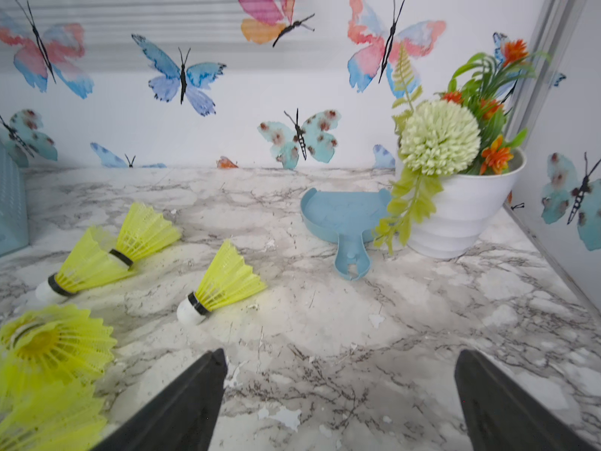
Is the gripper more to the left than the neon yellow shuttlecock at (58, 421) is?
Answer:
Nope
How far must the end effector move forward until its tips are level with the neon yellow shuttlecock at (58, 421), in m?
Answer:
0.036 m
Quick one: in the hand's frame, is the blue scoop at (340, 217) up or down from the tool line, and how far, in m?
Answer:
Down by 0.069 m
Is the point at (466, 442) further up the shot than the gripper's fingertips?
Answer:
Nope
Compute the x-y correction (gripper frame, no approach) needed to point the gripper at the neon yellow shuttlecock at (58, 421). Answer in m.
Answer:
Left by 0.194 m, down by 0.107 m
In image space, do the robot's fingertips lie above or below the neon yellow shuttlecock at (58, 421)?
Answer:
Above
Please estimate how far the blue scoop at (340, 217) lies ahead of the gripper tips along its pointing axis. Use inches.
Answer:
10.7 in
